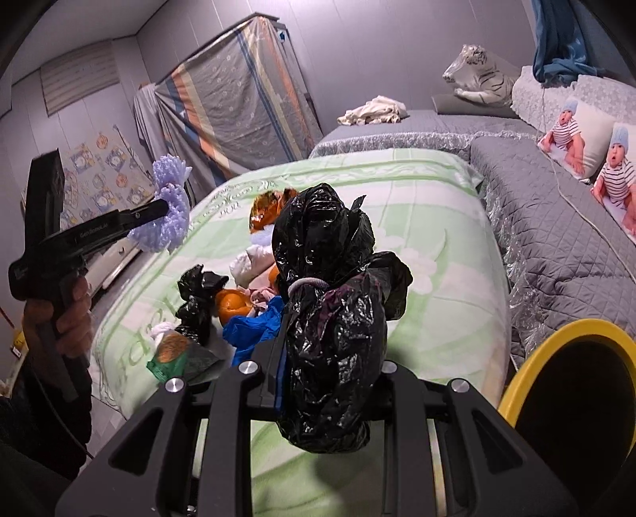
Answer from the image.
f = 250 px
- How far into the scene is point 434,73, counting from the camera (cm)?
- approx. 143.1 cm
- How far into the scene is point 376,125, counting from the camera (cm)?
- approx. 144.0 cm
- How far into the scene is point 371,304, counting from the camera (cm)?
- approx. 8.0 cm
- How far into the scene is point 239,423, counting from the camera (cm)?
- approx. 5.4 cm
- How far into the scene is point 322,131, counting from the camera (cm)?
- approx. 214.9 cm
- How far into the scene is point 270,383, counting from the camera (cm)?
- approx. 7.5 cm
